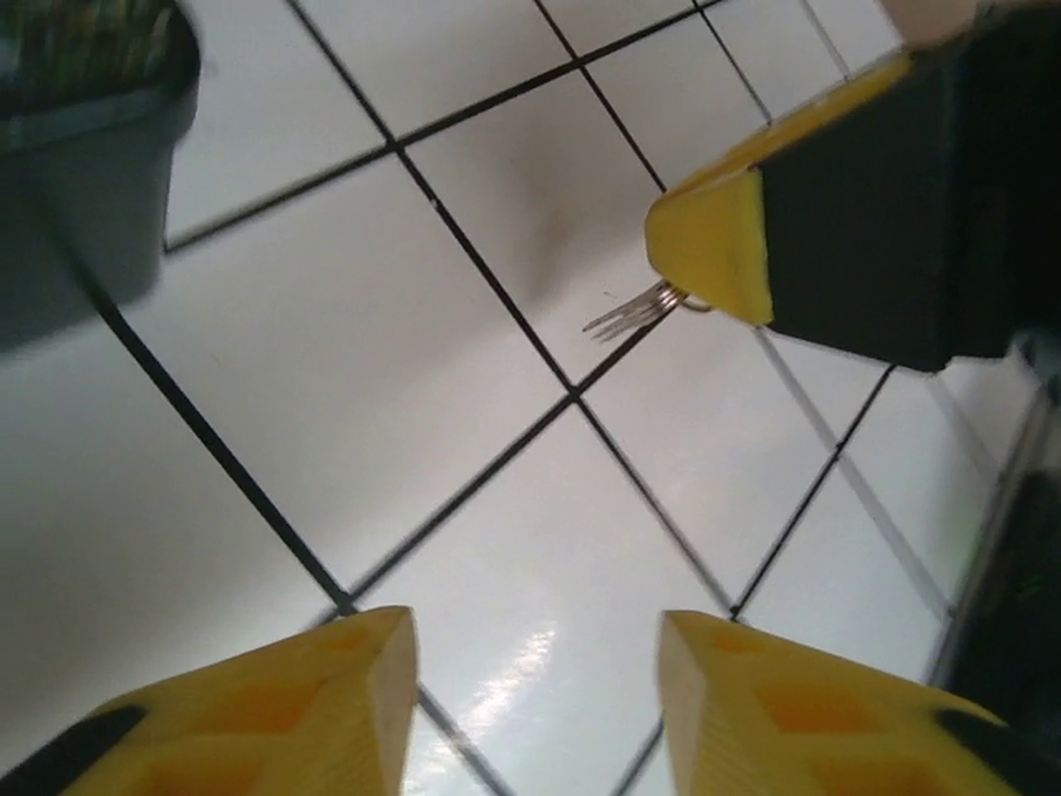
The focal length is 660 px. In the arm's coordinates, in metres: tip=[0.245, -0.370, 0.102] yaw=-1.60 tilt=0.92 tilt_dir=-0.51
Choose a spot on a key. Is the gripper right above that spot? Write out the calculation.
Key: at (634, 312)
Going straight down, the gripper lands at: (349, 631)
Error right in the picture ≈ 0.096 m
Error up in the picture ≈ 0.113 m
Picture right, in the arm's axes = (cos(yaw), sin(yaw)) = (cos(-1.60), sin(-1.60)) = (-0.029, -1.000)
Picture up, in the arm's axes = (-sin(yaw), cos(yaw)) = (1.000, -0.029)
Move = error right · picture right + error up · picture up = 0.096 · (-0.029, -1.000) + 0.113 · (1.000, -0.029) = (0.110, -0.099) m
New position = tip + move = (0.245, -0.370) + (0.110, -0.099) = (0.355, -0.469) m
Distance to move = √(0.110² + (-0.099)²) = 0.148 m
Lined up (within 0.02 m)? 0.148 ≥ 0.02, so no
